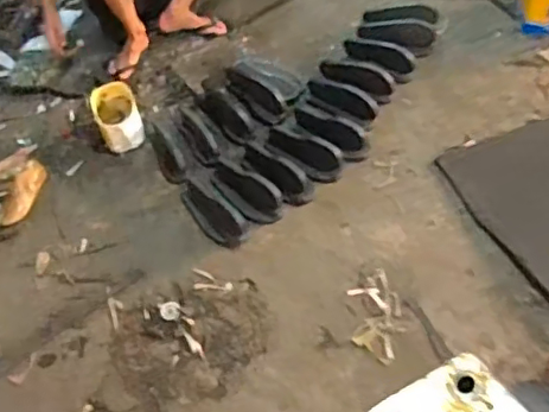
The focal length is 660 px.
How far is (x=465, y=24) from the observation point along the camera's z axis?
2.25 metres

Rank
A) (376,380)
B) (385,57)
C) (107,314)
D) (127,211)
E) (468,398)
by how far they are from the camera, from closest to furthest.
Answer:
(468,398)
(376,380)
(107,314)
(127,211)
(385,57)

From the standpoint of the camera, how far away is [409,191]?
1.80 metres

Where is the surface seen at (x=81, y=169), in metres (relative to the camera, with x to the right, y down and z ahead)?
(-0.568, -0.108, 1.920)

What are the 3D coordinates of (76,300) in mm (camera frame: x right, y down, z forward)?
(-501, 240, 1657)

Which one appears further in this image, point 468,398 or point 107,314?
point 107,314

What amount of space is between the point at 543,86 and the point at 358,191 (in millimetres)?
704

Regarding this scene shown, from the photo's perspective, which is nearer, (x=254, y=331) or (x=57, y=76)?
(x=254, y=331)

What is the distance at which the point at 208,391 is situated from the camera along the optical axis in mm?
1479

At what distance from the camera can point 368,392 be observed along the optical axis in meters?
1.46

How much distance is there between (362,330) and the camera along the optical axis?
1543 mm

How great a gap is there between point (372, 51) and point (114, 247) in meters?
1.02

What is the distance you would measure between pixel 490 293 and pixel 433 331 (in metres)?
0.18

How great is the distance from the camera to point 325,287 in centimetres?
161.6

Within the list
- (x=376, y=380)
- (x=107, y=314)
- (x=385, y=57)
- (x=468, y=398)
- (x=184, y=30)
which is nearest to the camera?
(x=468, y=398)

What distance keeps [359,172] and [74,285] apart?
2.670 ft

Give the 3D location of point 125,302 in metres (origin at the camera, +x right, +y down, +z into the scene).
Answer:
(-0.377, 0.242, 1.656)

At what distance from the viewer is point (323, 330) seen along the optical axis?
61.29 inches

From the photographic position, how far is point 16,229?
1803 millimetres

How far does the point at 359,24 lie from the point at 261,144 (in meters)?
0.64

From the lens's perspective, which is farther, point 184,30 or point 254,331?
point 184,30

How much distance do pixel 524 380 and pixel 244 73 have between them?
1.21m

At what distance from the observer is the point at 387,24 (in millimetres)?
2100
